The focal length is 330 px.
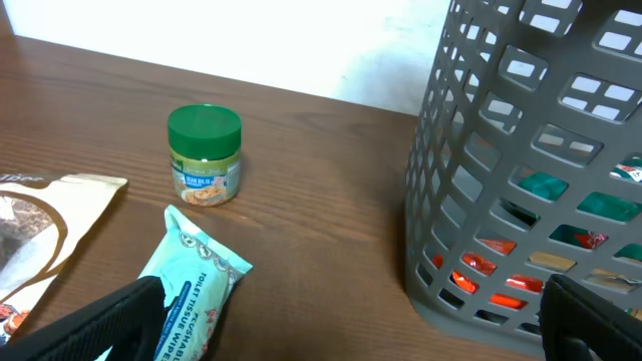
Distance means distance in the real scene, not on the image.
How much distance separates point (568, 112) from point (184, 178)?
292 millimetres

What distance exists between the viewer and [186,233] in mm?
235

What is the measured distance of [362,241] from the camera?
33.9 centimetres

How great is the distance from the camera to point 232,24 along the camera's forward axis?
54.1cm

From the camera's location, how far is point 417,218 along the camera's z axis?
281mm

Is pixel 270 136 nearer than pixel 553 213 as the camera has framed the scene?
No

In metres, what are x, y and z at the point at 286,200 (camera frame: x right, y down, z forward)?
(-0.041, 0.021, 0.365)

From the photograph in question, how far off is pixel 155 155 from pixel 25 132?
5.77 inches

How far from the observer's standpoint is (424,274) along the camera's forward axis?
0.267m

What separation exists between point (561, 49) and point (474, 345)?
0.235 m

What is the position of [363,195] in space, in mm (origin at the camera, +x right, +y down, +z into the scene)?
(50, 17, 401)

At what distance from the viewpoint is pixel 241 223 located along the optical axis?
12.80 inches

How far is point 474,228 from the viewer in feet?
0.663

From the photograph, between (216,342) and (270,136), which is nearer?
(216,342)

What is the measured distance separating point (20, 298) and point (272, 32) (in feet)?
1.575

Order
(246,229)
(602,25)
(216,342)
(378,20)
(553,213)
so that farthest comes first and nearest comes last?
(378,20)
(246,229)
(216,342)
(553,213)
(602,25)

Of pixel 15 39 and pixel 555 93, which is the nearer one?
pixel 555 93

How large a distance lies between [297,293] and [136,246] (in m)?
0.145

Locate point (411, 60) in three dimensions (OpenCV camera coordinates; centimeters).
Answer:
(15.4, -20.8, 56.1)

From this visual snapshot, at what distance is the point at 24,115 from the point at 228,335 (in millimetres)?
385

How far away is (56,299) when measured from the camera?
23.3cm

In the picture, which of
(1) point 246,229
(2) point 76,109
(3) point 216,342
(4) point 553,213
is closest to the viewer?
(4) point 553,213

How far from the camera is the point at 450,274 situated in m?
0.234
